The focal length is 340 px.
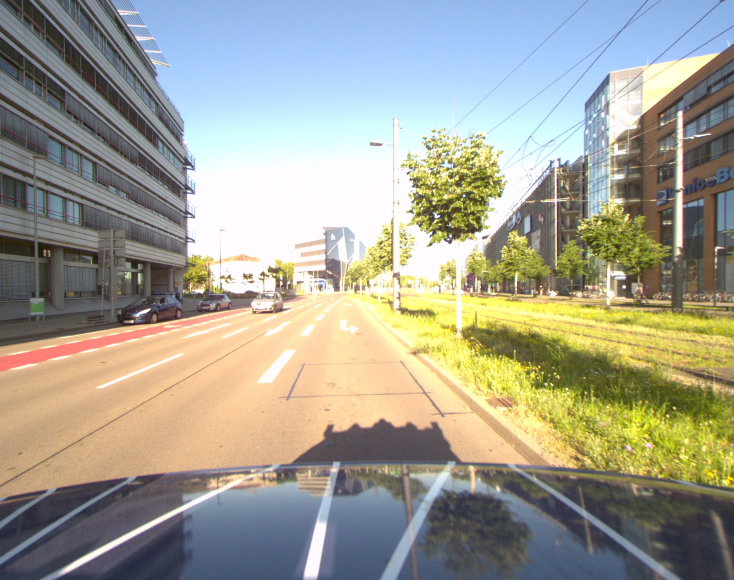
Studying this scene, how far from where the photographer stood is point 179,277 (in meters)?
42.5

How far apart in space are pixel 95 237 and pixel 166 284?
21.3m

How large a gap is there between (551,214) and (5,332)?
237 feet

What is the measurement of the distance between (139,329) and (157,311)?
1954 millimetres

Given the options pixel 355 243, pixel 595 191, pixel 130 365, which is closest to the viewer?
pixel 130 365

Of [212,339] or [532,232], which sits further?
[532,232]

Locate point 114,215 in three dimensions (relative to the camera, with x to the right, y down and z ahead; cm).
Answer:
(-1919, -559, 2410)

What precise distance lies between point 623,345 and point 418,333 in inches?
240

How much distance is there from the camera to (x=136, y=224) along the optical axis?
2753 centimetres

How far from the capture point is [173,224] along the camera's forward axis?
35.8 meters

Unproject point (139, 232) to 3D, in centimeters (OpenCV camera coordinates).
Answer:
(-1994, -504, 2794)

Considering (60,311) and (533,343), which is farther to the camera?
(60,311)

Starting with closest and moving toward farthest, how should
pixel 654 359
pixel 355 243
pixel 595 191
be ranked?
pixel 654 359 < pixel 595 191 < pixel 355 243

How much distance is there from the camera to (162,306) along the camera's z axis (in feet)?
57.5

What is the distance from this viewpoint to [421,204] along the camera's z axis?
9321 mm

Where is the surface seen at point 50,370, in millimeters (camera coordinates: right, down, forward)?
(-7426, 1883, 7286)

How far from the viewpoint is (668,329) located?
14031 mm

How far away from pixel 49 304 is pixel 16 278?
8.22ft

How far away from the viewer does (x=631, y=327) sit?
15.5 m

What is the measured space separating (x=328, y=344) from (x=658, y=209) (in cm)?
5032

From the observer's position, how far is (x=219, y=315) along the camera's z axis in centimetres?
2277

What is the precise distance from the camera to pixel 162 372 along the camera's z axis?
6854 mm

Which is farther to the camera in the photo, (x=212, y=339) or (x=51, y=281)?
(x=51, y=281)
